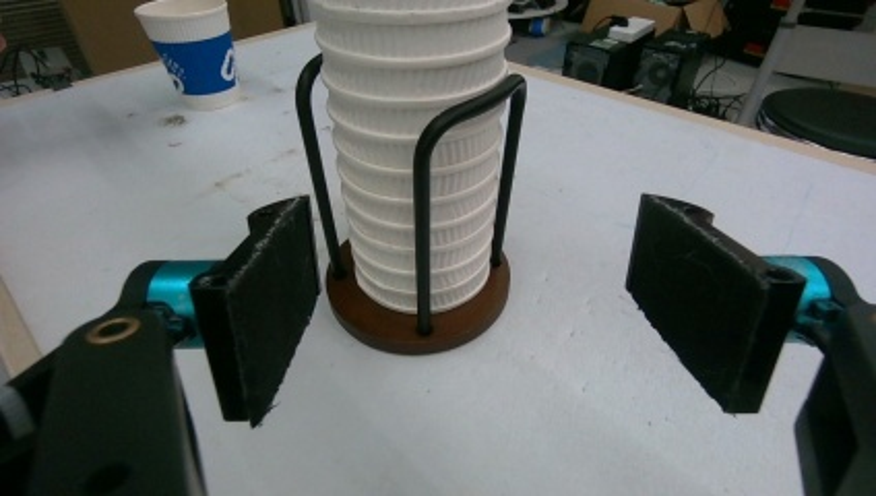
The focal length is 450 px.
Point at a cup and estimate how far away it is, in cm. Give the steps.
Location: (186, 25)
Opposite edges: (162, 58), (233, 46)
Size in the image = √((233 − 162)² + (58 − 46)²) = 72 px
Real size ≈ 6.6 cm
Distance = focal length × real size / size in the image = 450 × 6.6 / 72 = 41.2 cm
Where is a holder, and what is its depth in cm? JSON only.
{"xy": [424, 333], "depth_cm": 22.5}
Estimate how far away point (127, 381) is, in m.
0.056
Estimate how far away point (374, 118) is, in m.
0.170
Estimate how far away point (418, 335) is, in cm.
22.6
